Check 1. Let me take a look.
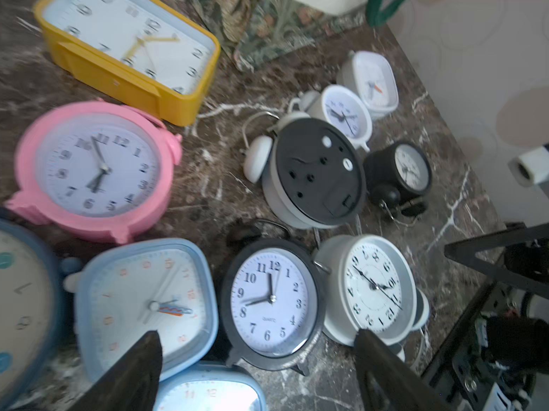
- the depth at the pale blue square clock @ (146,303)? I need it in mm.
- ~177 millimetres.
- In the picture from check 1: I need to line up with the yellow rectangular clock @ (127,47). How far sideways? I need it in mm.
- Left: 127 millimetres.
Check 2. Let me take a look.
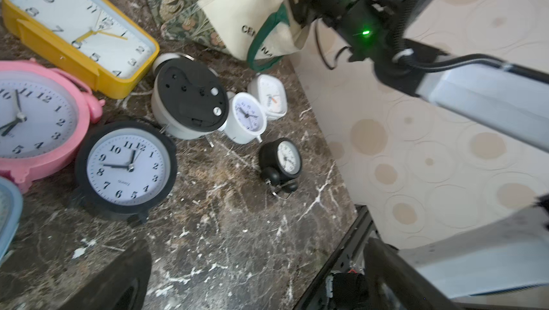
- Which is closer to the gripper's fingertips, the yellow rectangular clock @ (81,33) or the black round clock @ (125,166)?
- The black round clock.
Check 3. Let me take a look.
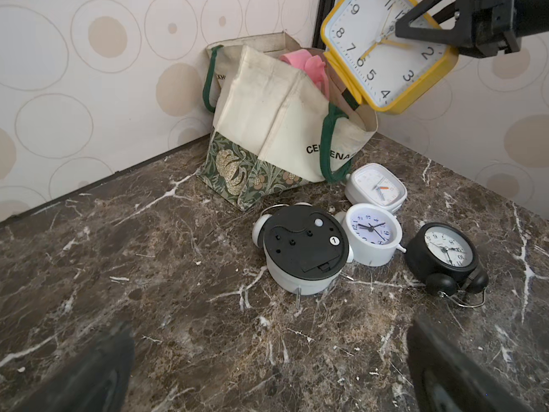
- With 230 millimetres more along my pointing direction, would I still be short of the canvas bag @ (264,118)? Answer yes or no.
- Yes.
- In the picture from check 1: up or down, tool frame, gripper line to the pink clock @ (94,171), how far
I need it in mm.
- Up: 28 millimetres.
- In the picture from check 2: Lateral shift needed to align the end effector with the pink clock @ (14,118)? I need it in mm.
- Left: 233 millimetres.
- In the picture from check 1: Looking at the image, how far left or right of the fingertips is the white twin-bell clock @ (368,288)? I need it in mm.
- Right: 120 millimetres.
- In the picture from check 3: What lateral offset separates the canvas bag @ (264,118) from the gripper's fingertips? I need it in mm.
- Left: 10 millimetres.
